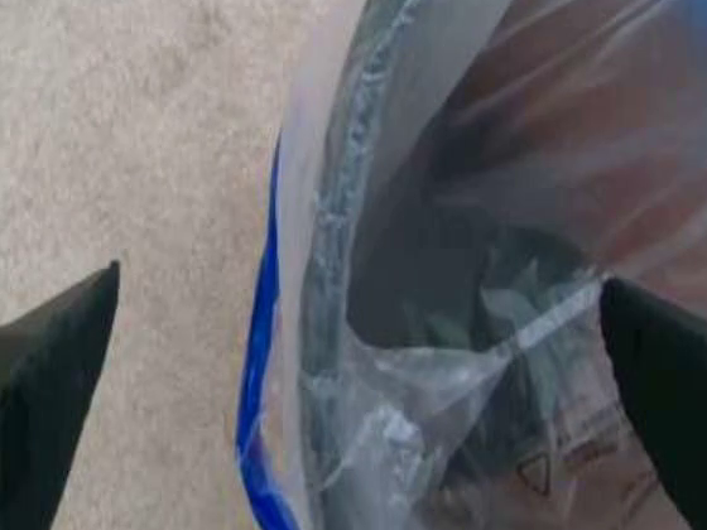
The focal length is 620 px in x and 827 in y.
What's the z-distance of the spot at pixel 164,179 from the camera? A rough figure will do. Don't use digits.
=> Three hundred sixty-four millimetres
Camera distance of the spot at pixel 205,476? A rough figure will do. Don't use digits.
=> Three hundred sixty-five millimetres
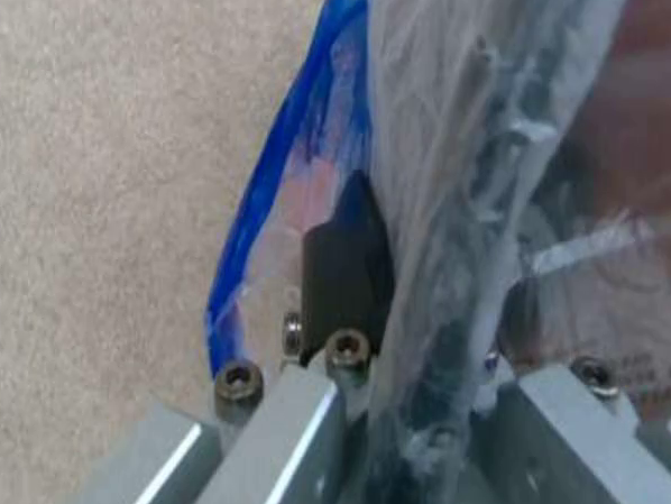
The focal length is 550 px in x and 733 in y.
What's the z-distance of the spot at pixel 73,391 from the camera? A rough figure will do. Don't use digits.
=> Three hundred fifty-eight millimetres
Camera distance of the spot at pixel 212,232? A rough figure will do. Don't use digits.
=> Three hundred sixty-one millimetres
